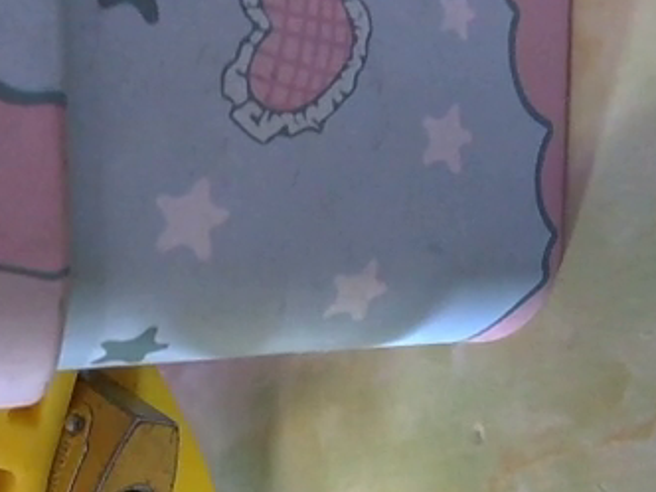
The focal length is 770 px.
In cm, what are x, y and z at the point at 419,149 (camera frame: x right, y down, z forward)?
(0.9, -1.0, 8.3)

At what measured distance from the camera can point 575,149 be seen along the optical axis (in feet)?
0.30

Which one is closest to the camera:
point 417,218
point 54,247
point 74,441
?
point 54,247

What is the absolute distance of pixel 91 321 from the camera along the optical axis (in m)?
0.07

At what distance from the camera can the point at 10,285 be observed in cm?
6.0

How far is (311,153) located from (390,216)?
11 mm

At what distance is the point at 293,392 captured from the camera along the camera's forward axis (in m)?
0.14

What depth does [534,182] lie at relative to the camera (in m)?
0.09

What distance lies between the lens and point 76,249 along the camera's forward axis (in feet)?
0.21

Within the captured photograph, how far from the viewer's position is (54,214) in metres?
0.06

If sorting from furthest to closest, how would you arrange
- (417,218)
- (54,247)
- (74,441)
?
(74,441) > (417,218) > (54,247)

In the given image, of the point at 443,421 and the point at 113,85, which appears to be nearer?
the point at 113,85

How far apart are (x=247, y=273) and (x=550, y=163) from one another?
0.127ft

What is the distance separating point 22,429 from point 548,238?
0.07m

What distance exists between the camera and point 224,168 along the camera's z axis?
0.07 m

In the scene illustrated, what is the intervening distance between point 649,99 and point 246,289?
1.81 inches

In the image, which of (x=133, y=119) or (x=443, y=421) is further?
(x=443, y=421)

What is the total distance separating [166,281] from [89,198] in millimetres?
10

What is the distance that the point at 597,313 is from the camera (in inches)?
3.50

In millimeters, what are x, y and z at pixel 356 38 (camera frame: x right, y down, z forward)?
(2, -20, 79)

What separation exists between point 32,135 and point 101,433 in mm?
56

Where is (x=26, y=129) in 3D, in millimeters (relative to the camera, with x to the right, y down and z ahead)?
(-24, -9, 59)
